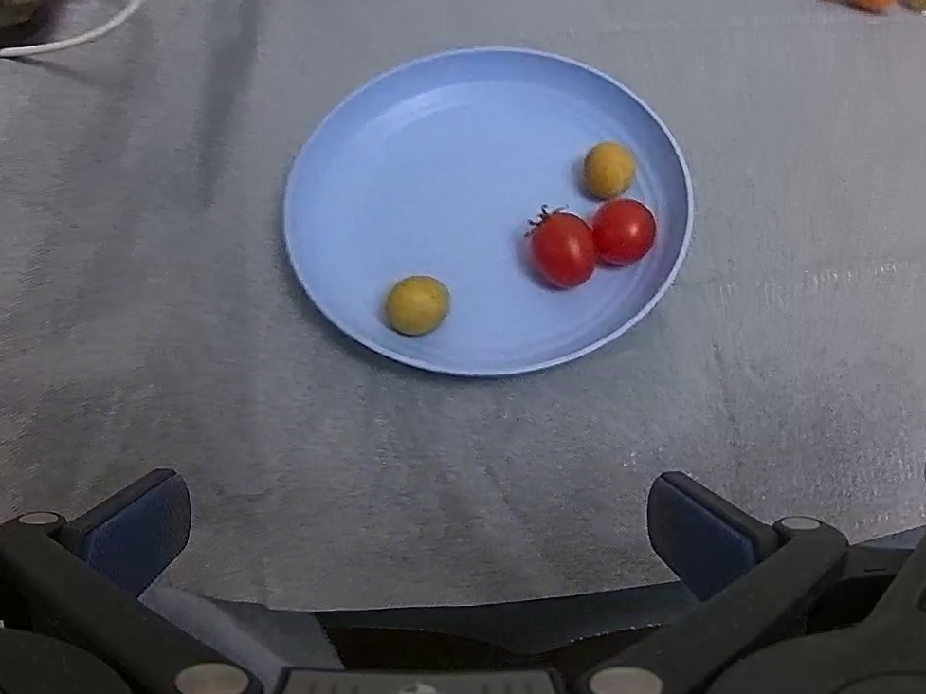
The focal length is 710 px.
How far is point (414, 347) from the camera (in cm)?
31.4
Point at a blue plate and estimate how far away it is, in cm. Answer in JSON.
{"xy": [430, 171], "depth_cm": 36.2}
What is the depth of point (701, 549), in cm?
11.3
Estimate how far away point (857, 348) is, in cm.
29.1
